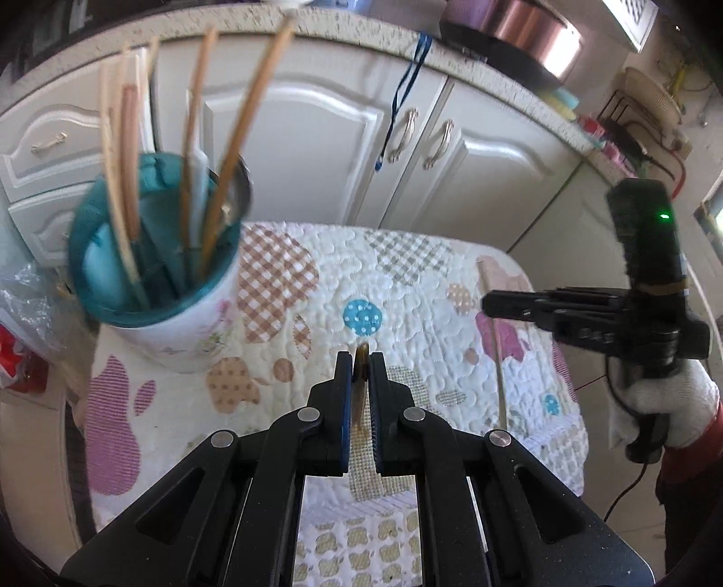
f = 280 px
- Tell me which of the surface at (445,374) and the surface at (431,92) sits nearer to the lens.
- The surface at (445,374), by the look of it.
- What's the range from the camera to the surface at (516,95), in meters?
- Approximately 0.325m.
- Find the distance between the surface at (417,222) and the camera. In meters, please.
- Maybe 0.612m.
- depth of the surface at (293,161)
In meters, please.
- I'd estimate 0.422m.
